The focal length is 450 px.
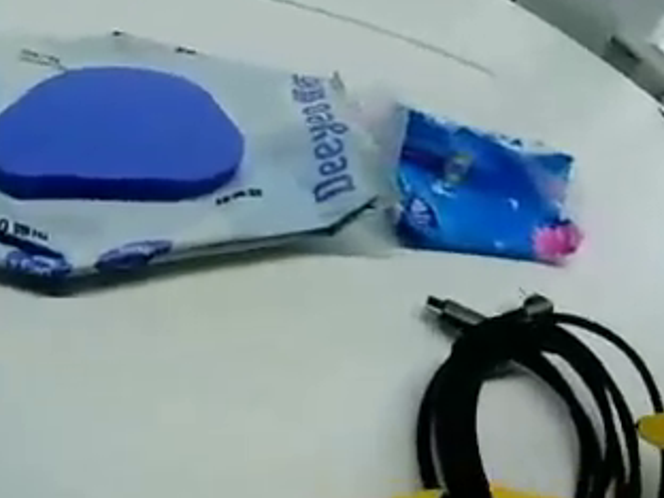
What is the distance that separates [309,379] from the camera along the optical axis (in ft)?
0.45

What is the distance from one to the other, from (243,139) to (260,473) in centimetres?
12.5

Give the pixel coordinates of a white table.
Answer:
(47, 424)

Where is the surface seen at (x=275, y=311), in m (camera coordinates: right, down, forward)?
(-0.019, 0.020, 0.150)

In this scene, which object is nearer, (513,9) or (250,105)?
(250,105)

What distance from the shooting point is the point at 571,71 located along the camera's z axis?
0.65 metres

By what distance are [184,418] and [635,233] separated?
1.204ft

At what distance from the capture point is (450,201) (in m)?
0.22

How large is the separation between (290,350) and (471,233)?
0.372 ft

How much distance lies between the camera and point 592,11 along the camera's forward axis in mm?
1517

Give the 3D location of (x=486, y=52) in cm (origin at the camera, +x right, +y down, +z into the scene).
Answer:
(16.1, -23.0, 46.0)

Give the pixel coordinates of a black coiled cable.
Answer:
(539,407)

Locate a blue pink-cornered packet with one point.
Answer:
[484, 190]

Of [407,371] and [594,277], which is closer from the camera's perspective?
[407,371]

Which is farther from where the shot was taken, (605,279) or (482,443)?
(605,279)

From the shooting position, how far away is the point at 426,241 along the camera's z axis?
0.20 meters

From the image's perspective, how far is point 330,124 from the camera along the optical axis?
0.615ft

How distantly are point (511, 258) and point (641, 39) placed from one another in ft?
9.73

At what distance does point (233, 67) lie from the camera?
21.8 centimetres

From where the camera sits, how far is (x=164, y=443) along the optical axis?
109mm
